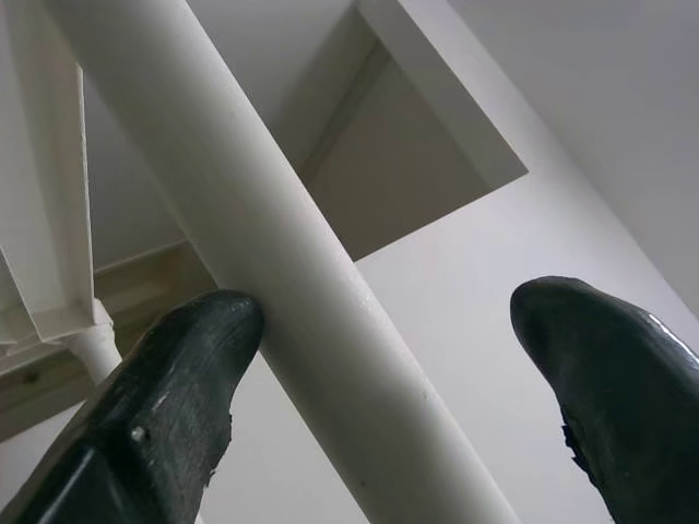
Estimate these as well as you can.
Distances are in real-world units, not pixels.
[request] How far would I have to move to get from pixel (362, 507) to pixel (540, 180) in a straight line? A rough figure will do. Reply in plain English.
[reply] distance from pixel (362, 507) to pixel (540, 180) is roughly 95 centimeters
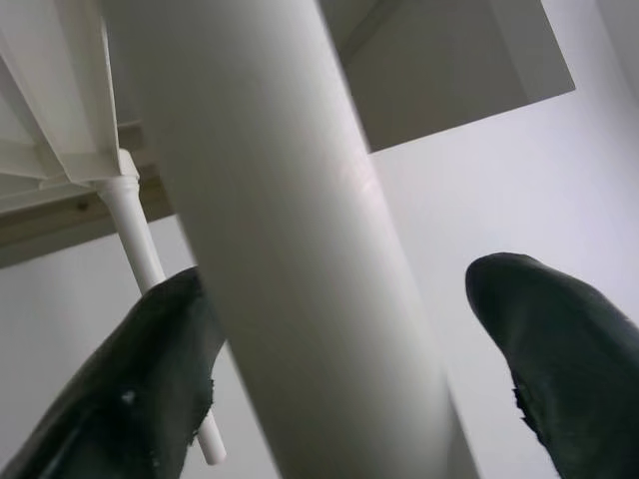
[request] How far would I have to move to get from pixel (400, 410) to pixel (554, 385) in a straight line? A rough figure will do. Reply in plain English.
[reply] distance from pixel (400, 410) to pixel (554, 385) is roughly 3 centimeters
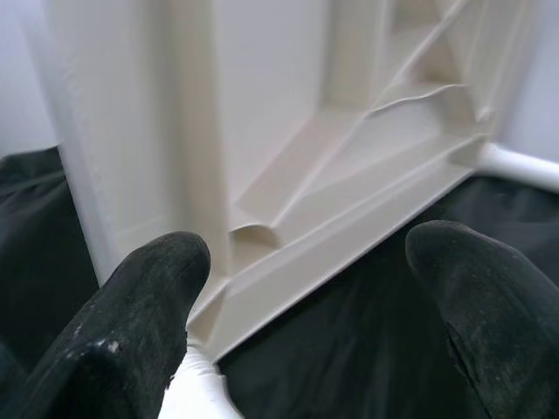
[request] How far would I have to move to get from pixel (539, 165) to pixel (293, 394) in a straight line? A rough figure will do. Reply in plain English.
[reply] distance from pixel (539, 165) to pixel (293, 394) is roughly 42 centimeters
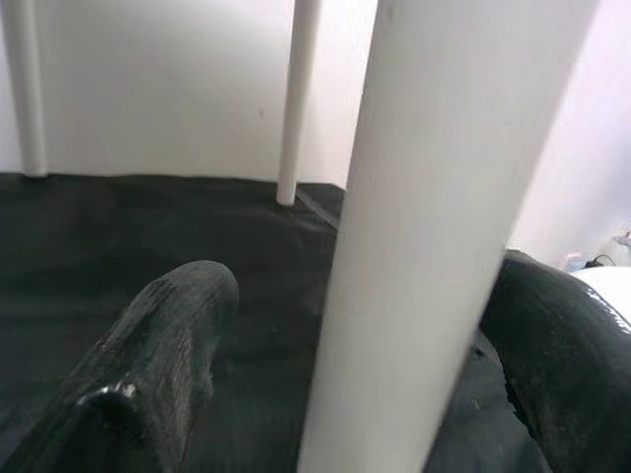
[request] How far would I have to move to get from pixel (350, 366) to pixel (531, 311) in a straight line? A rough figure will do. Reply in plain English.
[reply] distance from pixel (350, 366) to pixel (531, 311) is roughly 4 centimeters
